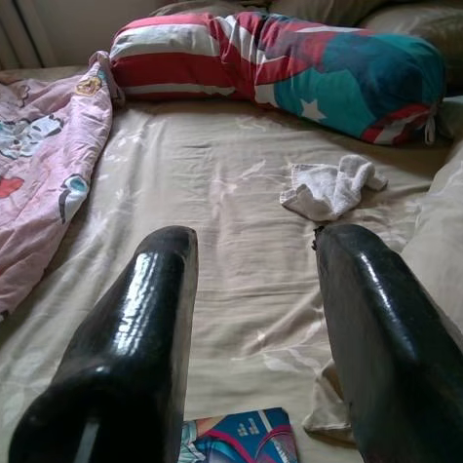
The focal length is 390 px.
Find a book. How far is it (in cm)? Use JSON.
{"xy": [255, 439], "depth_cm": 36.4}
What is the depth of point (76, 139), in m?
0.81
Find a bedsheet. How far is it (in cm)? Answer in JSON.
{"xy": [199, 166], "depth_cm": 79.5}
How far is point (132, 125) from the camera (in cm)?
94.7
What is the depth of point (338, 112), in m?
0.79
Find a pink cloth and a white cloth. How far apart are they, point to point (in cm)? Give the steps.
Pink cloth: pixel (21, 141), depth ≈ 88.2 cm
White cloth: pixel (325, 190), depth ≈ 67.4 cm
Offset in the image plane ≈ 66.3 cm
Depth offset = 88.2 − 67.4 = 20.8 cm
Straight-line distance = √(offset in the image plane² + depth offset²) = √(66.3² + 20.8²) = 69.5 cm
